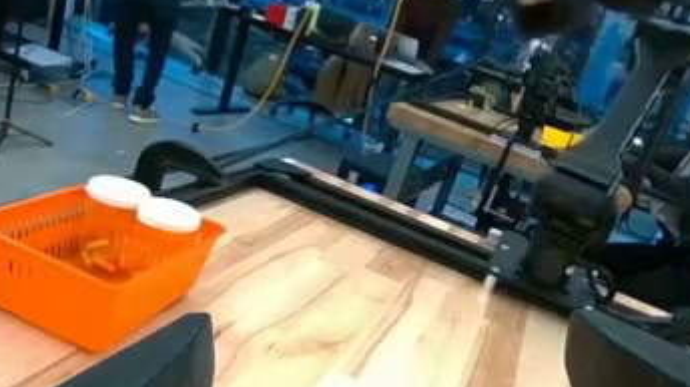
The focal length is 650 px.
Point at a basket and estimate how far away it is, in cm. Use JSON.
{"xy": [15, 263], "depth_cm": 38.3}
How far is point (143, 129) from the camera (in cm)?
370.1
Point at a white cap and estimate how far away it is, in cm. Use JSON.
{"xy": [117, 191], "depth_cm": 47.4}
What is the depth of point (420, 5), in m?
3.327
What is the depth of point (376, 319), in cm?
57.6
